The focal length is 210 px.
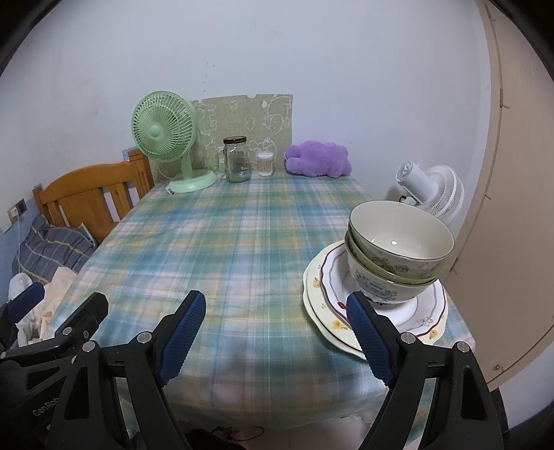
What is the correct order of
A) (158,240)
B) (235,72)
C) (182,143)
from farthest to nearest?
(235,72)
(182,143)
(158,240)

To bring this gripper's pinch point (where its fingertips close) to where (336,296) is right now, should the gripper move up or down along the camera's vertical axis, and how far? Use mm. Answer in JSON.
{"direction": "down", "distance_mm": 33}

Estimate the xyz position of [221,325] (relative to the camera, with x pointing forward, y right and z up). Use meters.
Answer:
(0.249, -0.068, -0.113)

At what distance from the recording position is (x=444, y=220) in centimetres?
55.6

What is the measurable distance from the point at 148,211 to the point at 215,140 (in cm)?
35.2

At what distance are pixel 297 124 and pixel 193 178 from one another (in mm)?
399

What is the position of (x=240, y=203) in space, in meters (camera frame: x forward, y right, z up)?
(0.526, -0.087, 0.084)

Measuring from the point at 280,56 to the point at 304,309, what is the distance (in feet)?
2.41

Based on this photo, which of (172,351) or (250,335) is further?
(250,335)

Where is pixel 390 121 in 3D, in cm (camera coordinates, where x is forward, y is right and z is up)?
(64.9, 44.4, 44.5)

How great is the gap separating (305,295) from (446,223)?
63.9 centimetres

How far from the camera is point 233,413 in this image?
0.516 ft

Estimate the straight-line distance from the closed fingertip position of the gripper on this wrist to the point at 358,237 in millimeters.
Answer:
107

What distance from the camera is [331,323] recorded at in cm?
20.8

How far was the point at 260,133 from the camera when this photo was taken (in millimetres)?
681

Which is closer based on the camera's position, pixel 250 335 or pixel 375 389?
pixel 375 389

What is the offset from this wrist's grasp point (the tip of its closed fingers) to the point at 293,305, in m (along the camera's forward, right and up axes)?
(0.147, 0.023, -0.056)

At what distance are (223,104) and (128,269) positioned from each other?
59.3 centimetres

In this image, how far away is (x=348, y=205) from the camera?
1.702 ft

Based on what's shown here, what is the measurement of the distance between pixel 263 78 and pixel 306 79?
0.469ft

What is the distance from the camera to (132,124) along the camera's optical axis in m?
0.45

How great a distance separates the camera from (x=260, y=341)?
232mm

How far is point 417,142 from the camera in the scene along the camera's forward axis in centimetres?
68.9

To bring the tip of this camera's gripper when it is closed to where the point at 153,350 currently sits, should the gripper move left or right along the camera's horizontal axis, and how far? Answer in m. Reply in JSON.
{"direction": "left", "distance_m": 0.049}

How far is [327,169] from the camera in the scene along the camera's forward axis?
0.67m

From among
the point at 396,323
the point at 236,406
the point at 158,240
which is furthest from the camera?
the point at 158,240
